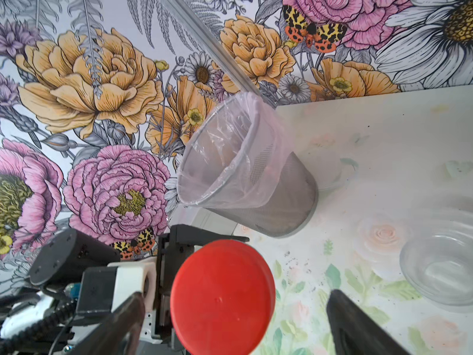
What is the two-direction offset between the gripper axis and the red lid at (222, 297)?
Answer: 9 millimeters left, 22 millimeters down
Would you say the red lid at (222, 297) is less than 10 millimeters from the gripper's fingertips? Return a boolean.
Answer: False
